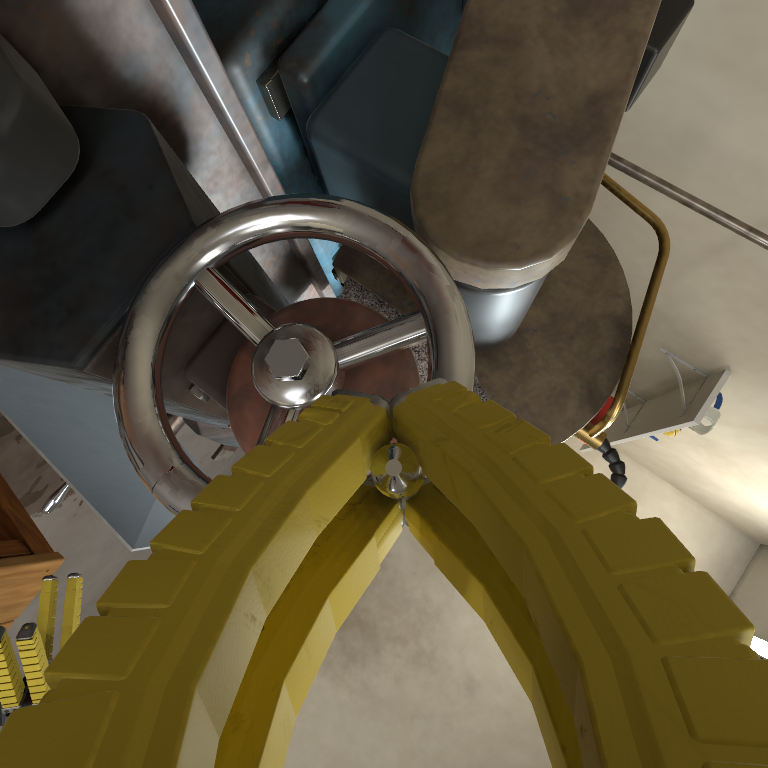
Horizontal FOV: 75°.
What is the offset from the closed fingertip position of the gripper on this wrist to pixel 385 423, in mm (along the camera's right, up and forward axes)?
(-4, 11, -15)

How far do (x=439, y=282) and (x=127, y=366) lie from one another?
0.124 meters

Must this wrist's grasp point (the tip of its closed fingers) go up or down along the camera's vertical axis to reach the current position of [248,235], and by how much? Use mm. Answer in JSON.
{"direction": "up", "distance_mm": 82}

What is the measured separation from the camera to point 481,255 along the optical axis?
30.4 centimetres

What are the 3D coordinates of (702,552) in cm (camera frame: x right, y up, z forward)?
(195.7, -103.5, 305.1)

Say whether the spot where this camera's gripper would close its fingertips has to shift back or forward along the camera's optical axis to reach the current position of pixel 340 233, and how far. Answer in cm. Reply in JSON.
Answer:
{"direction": "forward", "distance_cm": 5.5}

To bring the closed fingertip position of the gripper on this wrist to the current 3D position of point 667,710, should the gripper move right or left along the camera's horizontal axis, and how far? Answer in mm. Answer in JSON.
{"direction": "right", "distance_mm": 27}

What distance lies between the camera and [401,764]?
296.2 centimetres

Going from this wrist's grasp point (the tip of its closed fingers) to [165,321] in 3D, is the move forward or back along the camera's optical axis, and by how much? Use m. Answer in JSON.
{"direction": "forward", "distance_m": 0.056}

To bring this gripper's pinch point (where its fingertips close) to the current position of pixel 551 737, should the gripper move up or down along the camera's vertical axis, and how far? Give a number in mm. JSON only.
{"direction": "down", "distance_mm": 40}

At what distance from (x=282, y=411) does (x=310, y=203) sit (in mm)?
84

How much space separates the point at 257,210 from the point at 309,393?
77mm

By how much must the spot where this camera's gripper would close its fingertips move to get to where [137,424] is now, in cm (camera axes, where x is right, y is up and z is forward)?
(-9.7, 0.6, 4.1)

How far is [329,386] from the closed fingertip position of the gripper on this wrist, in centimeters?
6.1

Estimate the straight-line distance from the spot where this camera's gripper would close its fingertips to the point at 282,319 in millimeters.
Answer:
136

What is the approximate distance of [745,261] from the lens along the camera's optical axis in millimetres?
1244

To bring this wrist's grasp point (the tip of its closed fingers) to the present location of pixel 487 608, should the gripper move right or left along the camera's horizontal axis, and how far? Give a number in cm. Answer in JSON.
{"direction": "right", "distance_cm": 1.9}

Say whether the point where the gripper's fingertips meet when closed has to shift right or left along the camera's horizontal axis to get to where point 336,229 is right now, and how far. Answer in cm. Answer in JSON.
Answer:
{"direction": "left", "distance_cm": 2.3}

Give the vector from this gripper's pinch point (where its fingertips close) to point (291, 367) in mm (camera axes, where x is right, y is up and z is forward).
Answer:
(-39, 28, 43)

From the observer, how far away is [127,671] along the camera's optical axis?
0.221 ft
